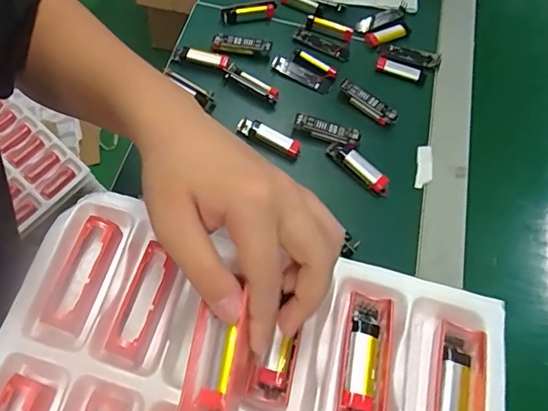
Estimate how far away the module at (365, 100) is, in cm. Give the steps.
Endpoints: (339, 85), (394, 122)
True size ≈ 7.1 cm
Size in pixels = √((394 - 339)² + (122 - 85)²) = 66 px
Focal length ≈ 480 px
Distance from the camera = focal length · true size / size in pixels = 480 · 7.1 / 66 = 51.6 cm
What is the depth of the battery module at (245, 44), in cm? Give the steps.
Endpoints: (211, 42), (270, 50)
True size ≈ 6.8 cm
Size in pixels = √((270 - 211)² + (50 - 42)²) = 60 px
Distance from the camera = focal length · true size / size in pixels = 480 · 6.8 / 60 = 54.4 cm
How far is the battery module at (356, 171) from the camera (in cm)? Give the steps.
Endpoints: (330, 145), (387, 191)
True size ≈ 7.3 cm
Size in pixels = √((387 - 330)² + (191 - 145)²) = 73 px
Distance from the camera = focal length · true size / size in pixels = 480 · 7.3 / 73 = 48.0 cm
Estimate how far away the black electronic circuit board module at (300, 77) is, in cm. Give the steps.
Endpoints: (272, 60), (328, 89)
True size ≈ 7.0 cm
Size in pixels = √((328 - 272)² + (89 - 60)²) = 63 px
Distance from the camera = focal length · true size / size in pixels = 480 · 7.0 / 63 = 53.3 cm
